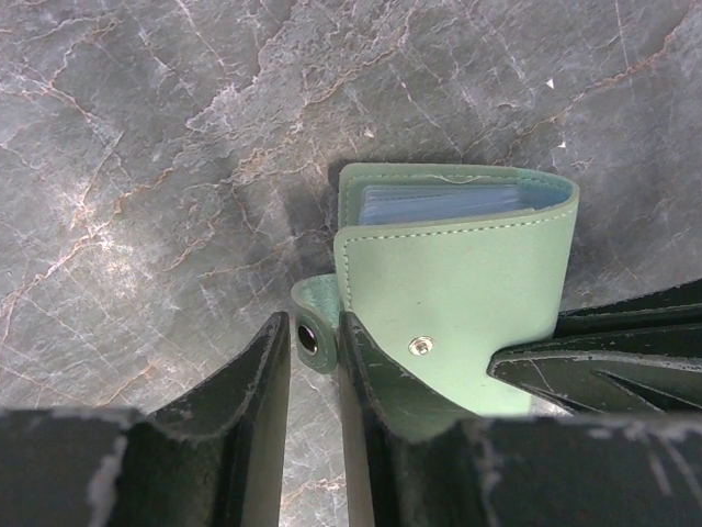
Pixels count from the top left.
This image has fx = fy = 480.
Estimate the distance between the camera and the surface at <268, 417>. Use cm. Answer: 8.2 centimetres
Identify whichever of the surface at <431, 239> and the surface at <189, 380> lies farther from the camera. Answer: The surface at <189, 380>
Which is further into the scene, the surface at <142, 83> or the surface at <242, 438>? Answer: The surface at <142, 83>
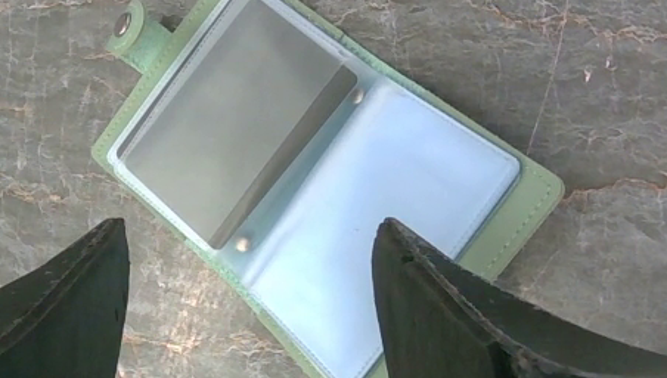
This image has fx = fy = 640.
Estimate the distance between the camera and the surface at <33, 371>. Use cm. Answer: 8.1 centimetres
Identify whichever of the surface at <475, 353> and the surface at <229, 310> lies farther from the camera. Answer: The surface at <229, 310>
